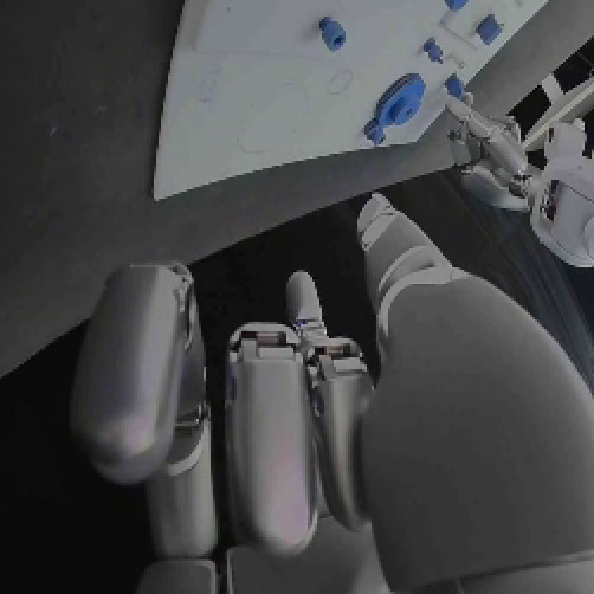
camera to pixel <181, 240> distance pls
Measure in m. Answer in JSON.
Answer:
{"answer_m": 0.311}
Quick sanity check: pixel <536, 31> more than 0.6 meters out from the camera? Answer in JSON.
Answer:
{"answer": false}
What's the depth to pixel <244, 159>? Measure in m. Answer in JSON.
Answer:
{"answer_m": 0.264}
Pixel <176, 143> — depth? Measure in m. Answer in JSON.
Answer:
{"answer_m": 0.202}
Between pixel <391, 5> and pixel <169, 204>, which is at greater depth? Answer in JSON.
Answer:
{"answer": "pixel <169, 204>"}
